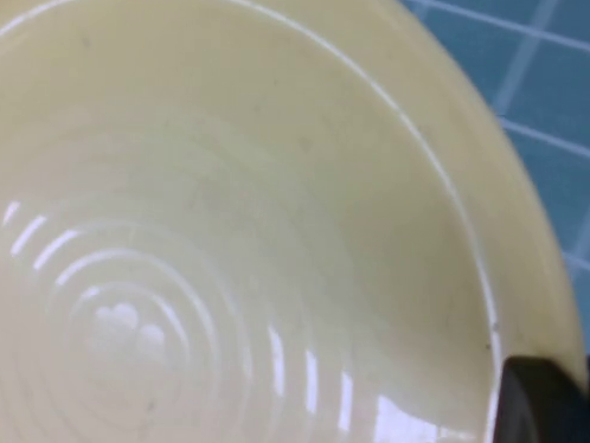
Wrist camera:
depth of the yellow plate at 184,237 (inches): 6
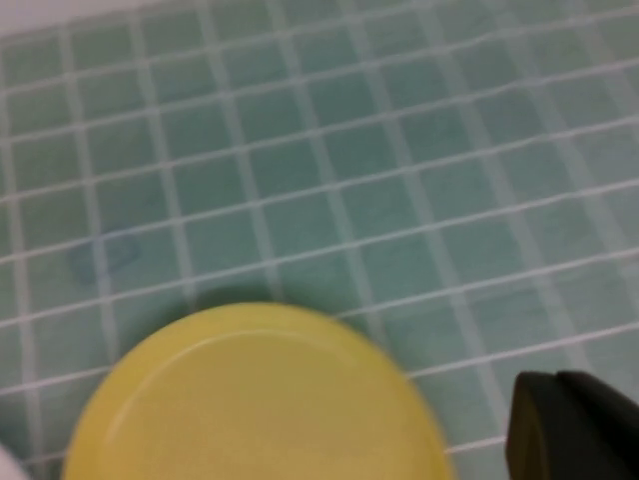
depth of point 573,215 (inches): 15
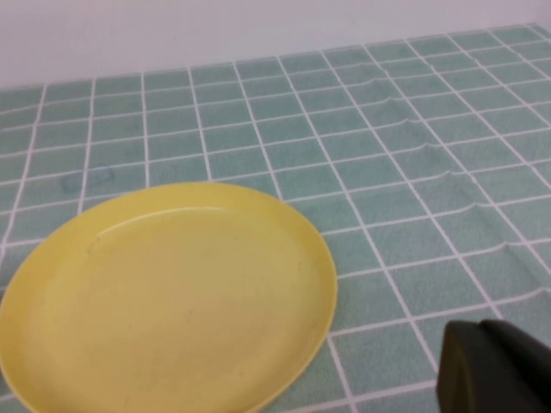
depth of the yellow plate at 164,301 (inches): 13
